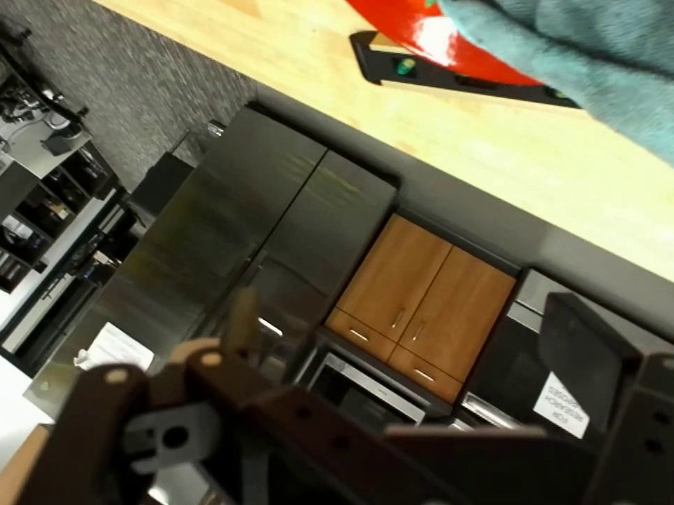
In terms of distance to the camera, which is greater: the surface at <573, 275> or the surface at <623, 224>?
surface at <573, 275>

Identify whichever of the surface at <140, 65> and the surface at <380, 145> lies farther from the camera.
surface at <140, 65>

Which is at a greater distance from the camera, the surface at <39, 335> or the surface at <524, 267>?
surface at <39, 335>

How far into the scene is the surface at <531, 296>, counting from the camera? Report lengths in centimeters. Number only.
238

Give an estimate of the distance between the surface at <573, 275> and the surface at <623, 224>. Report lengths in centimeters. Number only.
196

